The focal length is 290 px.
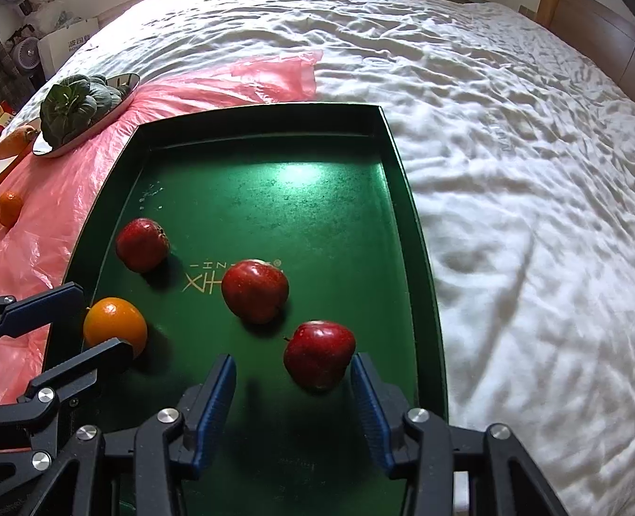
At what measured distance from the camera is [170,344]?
14.6 cm

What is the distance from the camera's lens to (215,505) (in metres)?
0.102

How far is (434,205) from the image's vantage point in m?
0.197

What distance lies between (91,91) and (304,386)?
41.5 centimetres

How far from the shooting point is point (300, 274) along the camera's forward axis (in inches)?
6.72

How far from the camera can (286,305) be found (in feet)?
0.526

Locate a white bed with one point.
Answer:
[536,181]

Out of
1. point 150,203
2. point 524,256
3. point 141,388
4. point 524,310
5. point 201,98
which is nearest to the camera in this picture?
point 141,388

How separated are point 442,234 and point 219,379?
6.40 inches

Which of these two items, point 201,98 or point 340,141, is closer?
point 340,141

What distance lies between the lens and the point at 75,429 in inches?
4.35

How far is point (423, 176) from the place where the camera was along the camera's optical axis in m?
0.211

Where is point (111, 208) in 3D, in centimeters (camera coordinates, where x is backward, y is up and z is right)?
(-18.3, 4.3, -15.9)

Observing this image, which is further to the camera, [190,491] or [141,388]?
[141,388]

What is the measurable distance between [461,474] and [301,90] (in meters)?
0.326

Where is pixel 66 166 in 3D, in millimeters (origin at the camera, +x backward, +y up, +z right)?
(-218, 111, -271)

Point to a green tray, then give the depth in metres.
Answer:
(423, 270), 0.145 metres

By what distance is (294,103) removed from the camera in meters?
0.218

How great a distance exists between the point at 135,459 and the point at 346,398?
4.25 inches
